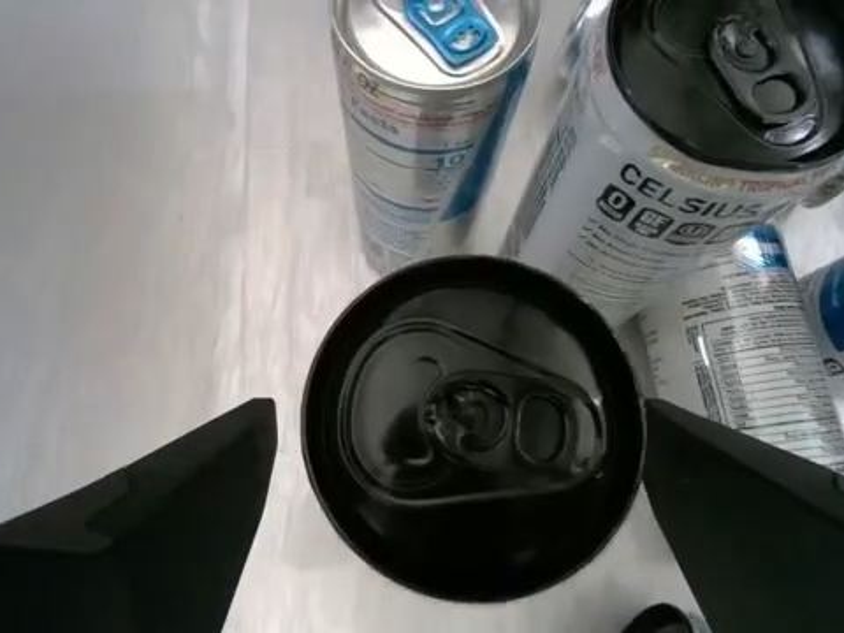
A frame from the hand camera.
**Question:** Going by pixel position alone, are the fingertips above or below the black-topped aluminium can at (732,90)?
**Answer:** Below

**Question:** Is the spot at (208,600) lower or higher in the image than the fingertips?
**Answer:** Lower

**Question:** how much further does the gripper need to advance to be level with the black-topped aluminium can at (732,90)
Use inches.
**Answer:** About 0.8 in

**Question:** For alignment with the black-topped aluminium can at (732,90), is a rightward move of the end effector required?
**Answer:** Yes

